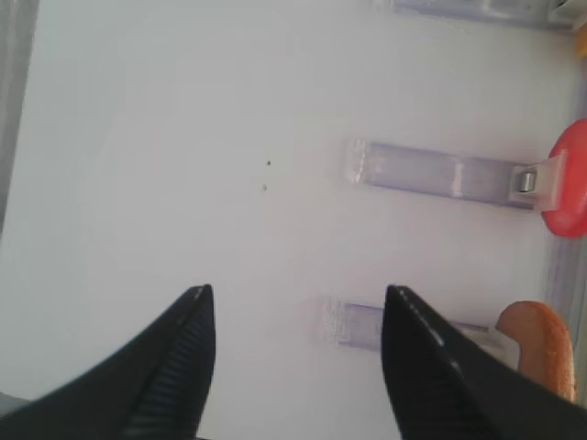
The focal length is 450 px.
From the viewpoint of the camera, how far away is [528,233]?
34.9 centimetres

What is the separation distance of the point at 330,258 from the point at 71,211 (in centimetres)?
21.9

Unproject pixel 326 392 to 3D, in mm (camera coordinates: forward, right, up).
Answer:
(356, 26, -152)

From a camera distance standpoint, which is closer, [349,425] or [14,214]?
[349,425]

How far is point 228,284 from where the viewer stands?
366 mm

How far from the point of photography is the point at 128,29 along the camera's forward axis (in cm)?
37.6

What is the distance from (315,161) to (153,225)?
14.4cm

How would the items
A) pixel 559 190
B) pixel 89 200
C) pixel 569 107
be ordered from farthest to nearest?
pixel 89 200 > pixel 569 107 > pixel 559 190

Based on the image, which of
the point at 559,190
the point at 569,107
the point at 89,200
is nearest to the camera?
the point at 559,190

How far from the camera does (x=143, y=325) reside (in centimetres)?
37.1

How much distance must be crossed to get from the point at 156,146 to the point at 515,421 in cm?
35.2

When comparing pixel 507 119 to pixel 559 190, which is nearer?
pixel 559 190

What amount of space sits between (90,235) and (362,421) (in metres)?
0.27

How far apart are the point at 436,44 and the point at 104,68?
0.27 metres

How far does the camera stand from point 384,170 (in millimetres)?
359

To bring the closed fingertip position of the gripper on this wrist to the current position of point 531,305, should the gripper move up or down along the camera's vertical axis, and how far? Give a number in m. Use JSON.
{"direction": "down", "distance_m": 0.040}

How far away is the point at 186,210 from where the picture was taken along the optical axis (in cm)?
37.1

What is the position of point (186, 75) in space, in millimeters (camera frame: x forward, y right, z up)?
(372, -89, 103)

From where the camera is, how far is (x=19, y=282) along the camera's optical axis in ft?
1.25

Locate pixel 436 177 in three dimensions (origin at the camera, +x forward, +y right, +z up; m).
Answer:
(0.355, 0.112, 0.018)

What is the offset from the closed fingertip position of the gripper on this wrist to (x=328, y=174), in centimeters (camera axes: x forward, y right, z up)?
(24.1, 2.7, 4.9)

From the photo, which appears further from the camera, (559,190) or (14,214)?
(14,214)

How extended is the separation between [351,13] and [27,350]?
1.264 feet

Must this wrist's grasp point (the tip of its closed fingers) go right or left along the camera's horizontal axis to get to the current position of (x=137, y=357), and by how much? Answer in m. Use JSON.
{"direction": "left", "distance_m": 0.029}

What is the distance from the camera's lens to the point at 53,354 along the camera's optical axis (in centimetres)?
37.6

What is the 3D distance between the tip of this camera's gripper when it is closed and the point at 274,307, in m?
0.25

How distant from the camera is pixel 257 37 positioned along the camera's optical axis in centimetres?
36.8
